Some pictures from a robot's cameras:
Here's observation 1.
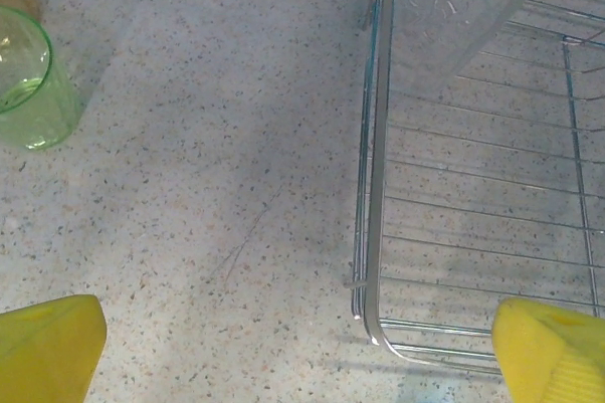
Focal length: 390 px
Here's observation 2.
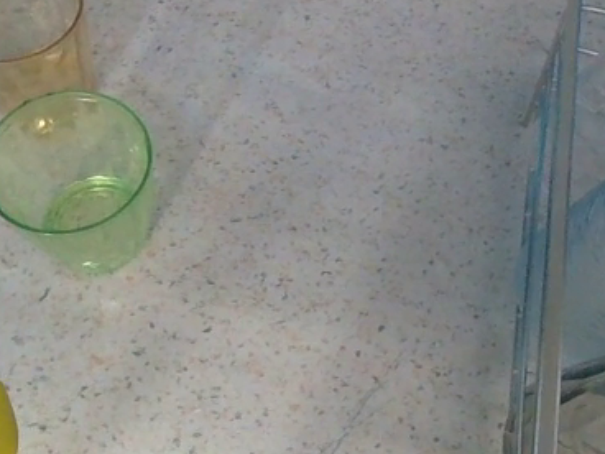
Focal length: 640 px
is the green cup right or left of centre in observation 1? left
